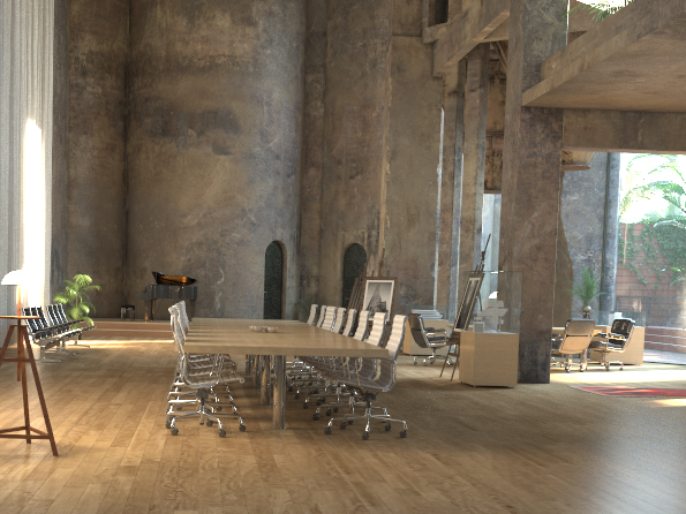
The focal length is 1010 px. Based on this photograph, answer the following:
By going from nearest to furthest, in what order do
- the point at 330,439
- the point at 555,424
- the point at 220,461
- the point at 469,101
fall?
1. the point at 220,461
2. the point at 330,439
3. the point at 555,424
4. the point at 469,101

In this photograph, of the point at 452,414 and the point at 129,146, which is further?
the point at 129,146

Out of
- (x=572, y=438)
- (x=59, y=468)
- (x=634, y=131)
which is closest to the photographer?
(x=59, y=468)

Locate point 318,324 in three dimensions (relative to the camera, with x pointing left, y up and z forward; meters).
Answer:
(0.33, -0.93, 13.91)

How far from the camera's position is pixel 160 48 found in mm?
27730

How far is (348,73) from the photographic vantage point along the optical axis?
94.7 feet

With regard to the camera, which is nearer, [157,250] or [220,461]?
[220,461]

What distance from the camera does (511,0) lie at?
15296 mm

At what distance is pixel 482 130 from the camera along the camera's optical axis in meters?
20.8

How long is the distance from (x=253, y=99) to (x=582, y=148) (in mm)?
14465

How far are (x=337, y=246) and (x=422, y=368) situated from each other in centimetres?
1233

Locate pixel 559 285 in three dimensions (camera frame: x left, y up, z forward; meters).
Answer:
(-4.60, -0.63, 22.05)

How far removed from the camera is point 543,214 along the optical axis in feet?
47.8

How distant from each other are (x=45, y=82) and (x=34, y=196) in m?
2.86

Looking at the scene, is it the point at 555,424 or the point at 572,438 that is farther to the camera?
the point at 555,424

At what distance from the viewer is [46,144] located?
22102mm

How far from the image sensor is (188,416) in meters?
8.21

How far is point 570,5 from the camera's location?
1777 cm

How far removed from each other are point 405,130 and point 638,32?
1076cm

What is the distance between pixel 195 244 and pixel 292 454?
20.3 meters

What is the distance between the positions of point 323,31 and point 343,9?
3.25 ft

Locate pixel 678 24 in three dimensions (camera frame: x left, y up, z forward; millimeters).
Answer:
(-3196, 2193, 10277)

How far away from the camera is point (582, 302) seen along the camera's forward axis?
70.1 feet
